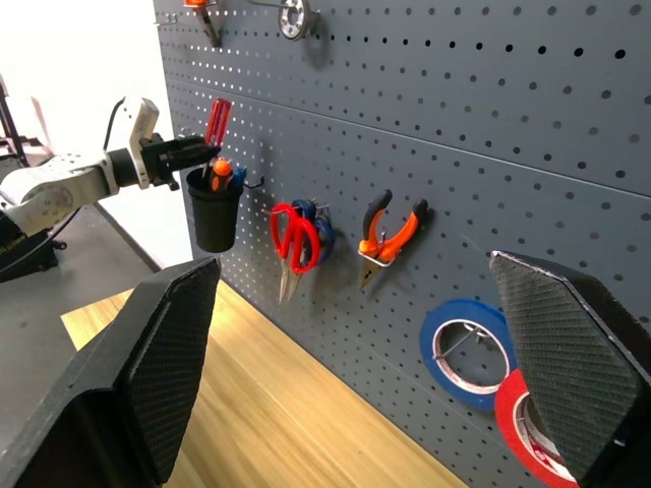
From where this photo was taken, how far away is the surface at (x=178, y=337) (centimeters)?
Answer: 7.5 cm
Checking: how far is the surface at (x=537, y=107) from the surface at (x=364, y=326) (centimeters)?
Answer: 35.5 cm
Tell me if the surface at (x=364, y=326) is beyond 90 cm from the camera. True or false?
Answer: false
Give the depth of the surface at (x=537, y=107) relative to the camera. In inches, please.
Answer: 11.9 in
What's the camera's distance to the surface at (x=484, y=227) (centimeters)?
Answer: 36.3 cm
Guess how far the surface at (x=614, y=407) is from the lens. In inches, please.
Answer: 2.5 in
